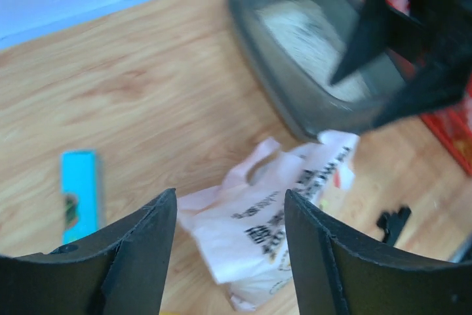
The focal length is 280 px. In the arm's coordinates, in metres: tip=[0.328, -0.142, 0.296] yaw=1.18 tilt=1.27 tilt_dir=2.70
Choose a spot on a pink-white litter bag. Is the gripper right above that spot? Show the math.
Pink-white litter bag: pixel (230, 214)
Spot straight below the gripper: (207, 229)
Gap right in the image ≈ 0.026 m
Gap up in the image ≈ 0.021 m
Image right, in the arm's axes = (cos(yaw), sin(yaw)) = (cos(1.18), sin(1.18)) = (0.381, 0.925)
Image up, in the arm's axes = (-sin(yaw), cos(yaw)) = (-0.925, 0.381)
Move = gap right · image right + gap up · image up = 0.026 · (0.381, 0.925) + 0.021 · (-0.925, 0.381) = (-0.010, 0.032) m
Target = tip + move = (0.328, -0.142) + (-0.010, 0.032) = (0.318, -0.110) m
Length of the move = √((-0.010)² + 0.032²) = 0.034 m
Lined up (within 0.02 m)? 0.034 ≥ 0.02, so no
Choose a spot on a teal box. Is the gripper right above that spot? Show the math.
Teal box: pixel (81, 193)
Spot straight below the gripper: (207, 229)
Gap right in the image ≈ -0.156 m
Gap up in the image ≈ 0.054 m
Image right, in the arm's axes = (cos(yaw), sin(yaw)) = (cos(1.18), sin(1.18)) = (0.381, 0.925)
Image up, in the arm's axes = (-sin(yaw), cos(yaw)) = (-0.925, 0.381)
Move = gap right · image right + gap up · image up = -0.156 · (0.381, 0.925) + 0.054 · (-0.925, 0.381) = (-0.109, -0.124) m
Target = tip + move = (0.328, -0.142) + (-0.109, -0.124) = (0.219, -0.266) m
Length of the move = √((-0.109)² + (-0.124)²) = 0.165 m
Lined up (within 0.02 m)? 0.165 ≥ 0.02, so no
